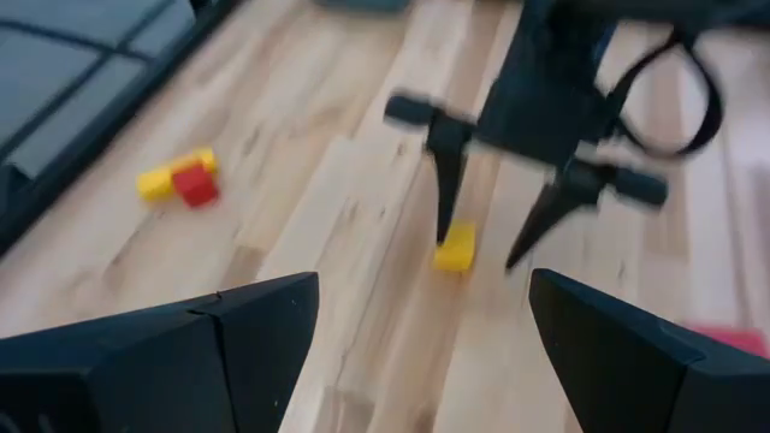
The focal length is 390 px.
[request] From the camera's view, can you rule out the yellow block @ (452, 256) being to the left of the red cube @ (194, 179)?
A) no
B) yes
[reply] B
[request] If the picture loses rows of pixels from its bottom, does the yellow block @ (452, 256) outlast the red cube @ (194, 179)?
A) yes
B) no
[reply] B
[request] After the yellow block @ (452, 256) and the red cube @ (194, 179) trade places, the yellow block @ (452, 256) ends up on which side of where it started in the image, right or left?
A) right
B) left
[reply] B
